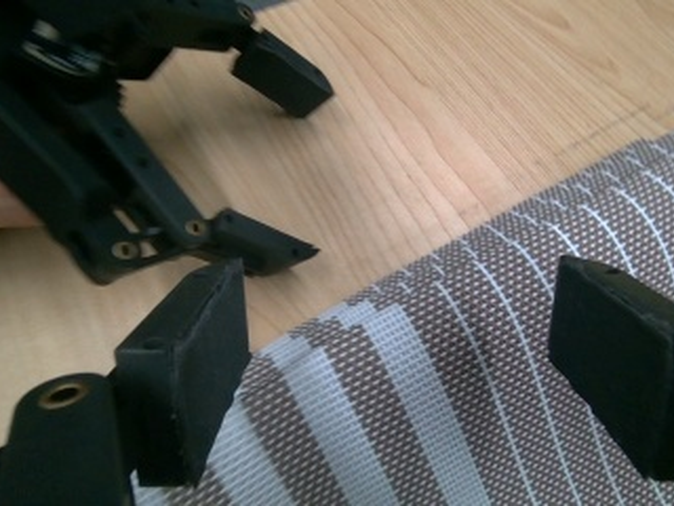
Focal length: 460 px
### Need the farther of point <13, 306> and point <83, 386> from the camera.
Point <13, 306>

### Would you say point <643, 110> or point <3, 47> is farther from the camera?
Point <643, 110>

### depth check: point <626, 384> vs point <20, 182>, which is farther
Point <20, 182>

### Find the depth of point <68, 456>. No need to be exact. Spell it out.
Five centimetres

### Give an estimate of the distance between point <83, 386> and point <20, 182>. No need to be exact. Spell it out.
Nine centimetres

